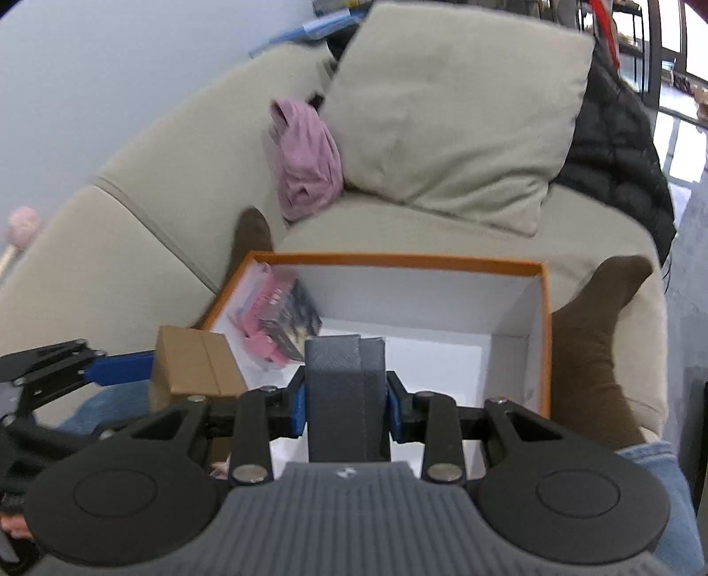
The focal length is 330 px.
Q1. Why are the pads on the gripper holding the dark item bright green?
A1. The pads on that gripper are blue, not green.

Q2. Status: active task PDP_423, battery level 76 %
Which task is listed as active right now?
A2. The active task is PDP_423.

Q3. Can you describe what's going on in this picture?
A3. A black gripper with blue pads is holding a dark grey item above an open box with a white inside and orange-brown edges. The open box is in front of a pale sofa with a large cushion, and a few small items are in its corner. Another gripper at the left is by a small tan box.

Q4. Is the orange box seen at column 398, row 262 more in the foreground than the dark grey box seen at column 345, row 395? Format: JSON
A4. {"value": false}

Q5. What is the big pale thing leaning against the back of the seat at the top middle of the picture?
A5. It's a large beige cushion.

